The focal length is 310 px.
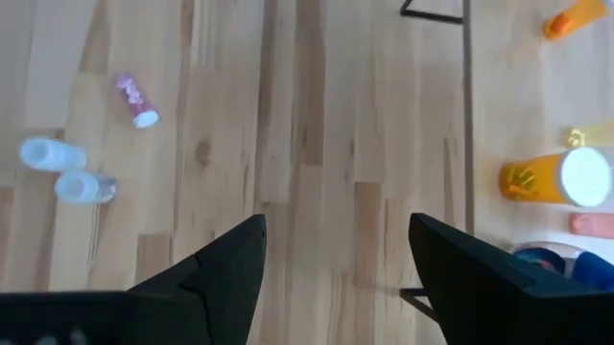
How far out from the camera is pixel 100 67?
1.216ft

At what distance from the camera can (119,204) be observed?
0.363m

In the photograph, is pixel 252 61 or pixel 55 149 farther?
pixel 252 61

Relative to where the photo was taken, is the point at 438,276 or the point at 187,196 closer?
the point at 438,276

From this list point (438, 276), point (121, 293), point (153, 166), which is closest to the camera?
point (121, 293)

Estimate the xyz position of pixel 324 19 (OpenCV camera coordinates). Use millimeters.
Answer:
(16, -212, 429)

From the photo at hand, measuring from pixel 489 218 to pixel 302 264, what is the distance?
221 millimetres

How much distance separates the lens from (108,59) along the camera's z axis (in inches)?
14.68

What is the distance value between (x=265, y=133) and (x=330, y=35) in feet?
0.541

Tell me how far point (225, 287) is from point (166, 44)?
15.88 inches

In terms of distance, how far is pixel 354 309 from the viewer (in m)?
0.407

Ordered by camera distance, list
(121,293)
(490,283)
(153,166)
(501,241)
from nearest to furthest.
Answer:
(121,293) < (490,283) < (501,241) < (153,166)

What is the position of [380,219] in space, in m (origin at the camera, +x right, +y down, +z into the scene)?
(0.091, 0.064, 0.422)

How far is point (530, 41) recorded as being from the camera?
12.17 inches

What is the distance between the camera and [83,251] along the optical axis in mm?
352

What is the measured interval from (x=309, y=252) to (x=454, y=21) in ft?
1.317

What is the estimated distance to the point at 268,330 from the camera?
1.261 ft

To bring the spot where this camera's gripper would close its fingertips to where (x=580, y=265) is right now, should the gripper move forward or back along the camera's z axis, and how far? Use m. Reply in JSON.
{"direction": "forward", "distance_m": 0.106}

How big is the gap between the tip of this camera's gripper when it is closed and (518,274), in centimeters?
5.5

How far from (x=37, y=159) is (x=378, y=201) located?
14.96 inches

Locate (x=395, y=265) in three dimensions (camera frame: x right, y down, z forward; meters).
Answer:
(0.112, 0.126, 0.421)

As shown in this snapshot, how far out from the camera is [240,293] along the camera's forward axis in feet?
0.258

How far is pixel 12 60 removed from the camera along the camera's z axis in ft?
1.162

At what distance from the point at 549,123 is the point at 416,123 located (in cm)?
16.3

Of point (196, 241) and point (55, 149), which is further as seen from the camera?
point (196, 241)

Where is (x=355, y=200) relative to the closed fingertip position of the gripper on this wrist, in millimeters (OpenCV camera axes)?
(46, 19, 308)

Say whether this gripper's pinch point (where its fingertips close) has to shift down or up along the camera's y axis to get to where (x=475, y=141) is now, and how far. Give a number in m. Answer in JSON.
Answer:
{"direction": "up", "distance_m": 0.048}
